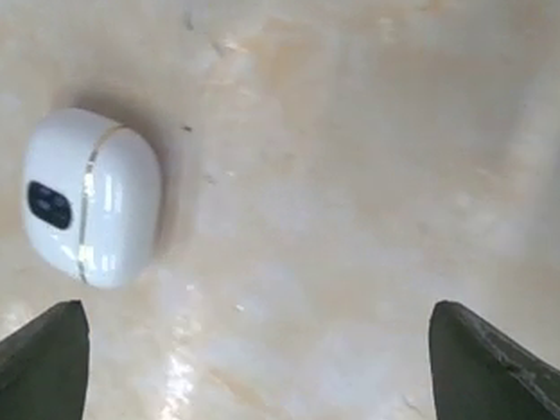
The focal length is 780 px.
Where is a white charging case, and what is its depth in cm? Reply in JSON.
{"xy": [92, 187], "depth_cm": 22.4}
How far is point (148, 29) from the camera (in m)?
0.22
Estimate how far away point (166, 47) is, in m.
0.22
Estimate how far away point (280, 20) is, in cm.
20.3
